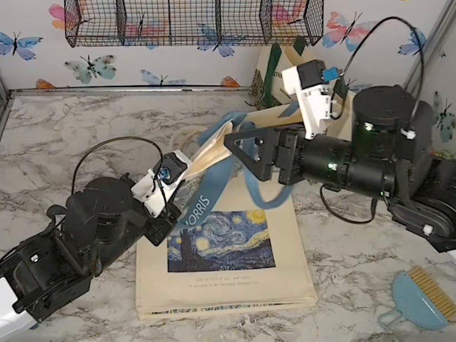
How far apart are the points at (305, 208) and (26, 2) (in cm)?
83.2
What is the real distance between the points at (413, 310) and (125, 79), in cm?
91.4
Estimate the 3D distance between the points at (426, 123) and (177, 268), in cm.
62.9
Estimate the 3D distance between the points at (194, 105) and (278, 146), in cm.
72.8
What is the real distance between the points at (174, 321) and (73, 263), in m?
0.411
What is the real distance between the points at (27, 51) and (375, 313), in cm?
104.8
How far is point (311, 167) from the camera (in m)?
0.498
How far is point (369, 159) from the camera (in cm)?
43.9
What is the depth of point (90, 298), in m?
0.868
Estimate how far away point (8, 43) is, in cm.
114.0
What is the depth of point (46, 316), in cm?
49.1
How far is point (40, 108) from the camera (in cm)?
120.4
